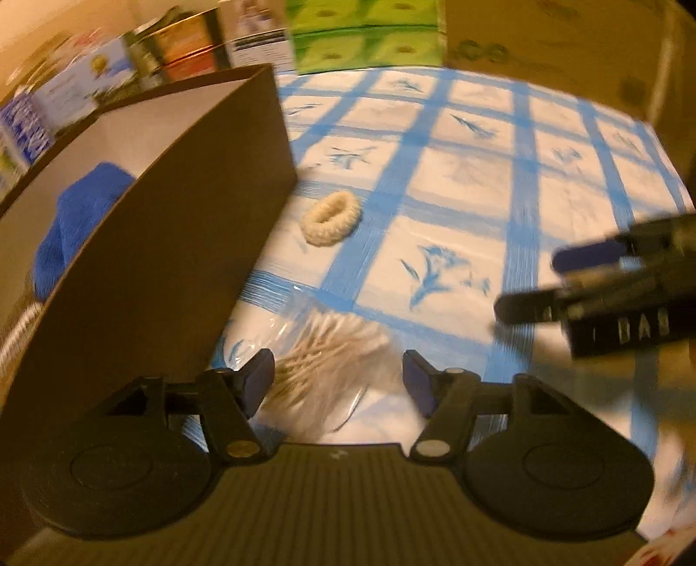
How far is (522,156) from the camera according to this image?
0.29m

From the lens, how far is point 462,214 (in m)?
0.24

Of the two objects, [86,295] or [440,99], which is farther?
[440,99]

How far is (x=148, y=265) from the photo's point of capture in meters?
0.13

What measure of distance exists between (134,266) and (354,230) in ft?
0.54

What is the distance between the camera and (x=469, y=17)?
1.229 feet

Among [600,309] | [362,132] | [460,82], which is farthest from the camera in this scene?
[460,82]

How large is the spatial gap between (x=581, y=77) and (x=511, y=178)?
13.80 inches

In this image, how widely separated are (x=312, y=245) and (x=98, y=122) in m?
0.31

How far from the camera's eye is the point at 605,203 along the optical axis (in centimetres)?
23.5

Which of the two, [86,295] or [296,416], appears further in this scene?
[296,416]

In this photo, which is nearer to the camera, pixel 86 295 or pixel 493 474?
pixel 493 474

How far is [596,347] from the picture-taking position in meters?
0.09

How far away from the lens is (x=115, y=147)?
0.31 m

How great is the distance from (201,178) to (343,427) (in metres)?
0.16

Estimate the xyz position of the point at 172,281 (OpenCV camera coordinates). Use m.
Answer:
(-0.085, 0.003, 0.153)

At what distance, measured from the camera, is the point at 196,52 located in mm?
518

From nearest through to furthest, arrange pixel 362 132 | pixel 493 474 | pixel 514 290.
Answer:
pixel 493 474, pixel 514 290, pixel 362 132

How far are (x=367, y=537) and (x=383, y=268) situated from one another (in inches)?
7.54

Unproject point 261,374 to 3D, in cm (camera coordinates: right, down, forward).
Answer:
(-3.0, 3.9, 12.3)

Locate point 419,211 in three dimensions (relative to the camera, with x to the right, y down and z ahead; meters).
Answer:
(0.066, -0.051, 0.251)

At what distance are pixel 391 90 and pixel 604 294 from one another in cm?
42.2

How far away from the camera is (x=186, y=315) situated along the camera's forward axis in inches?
6.55
